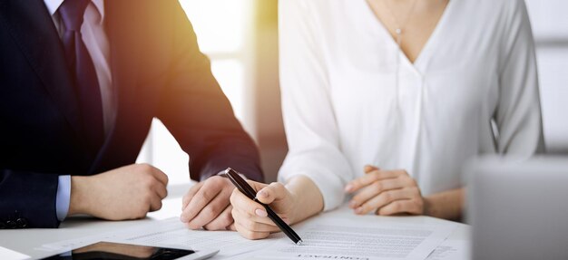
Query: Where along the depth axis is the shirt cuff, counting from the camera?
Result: 1.40 metres
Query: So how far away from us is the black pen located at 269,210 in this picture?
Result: 1.29 metres
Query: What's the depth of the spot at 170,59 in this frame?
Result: 1.80 metres
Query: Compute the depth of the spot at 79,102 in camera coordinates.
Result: 1.64 metres
